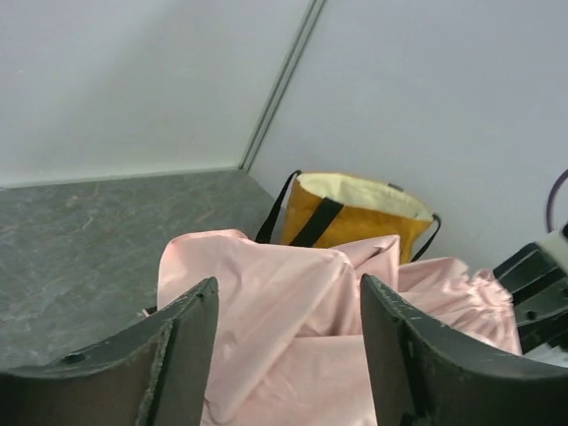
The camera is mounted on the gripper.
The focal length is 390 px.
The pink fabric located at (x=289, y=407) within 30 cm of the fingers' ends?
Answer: yes
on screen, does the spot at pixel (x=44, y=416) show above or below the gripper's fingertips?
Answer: below
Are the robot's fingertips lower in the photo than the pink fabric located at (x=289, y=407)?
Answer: no
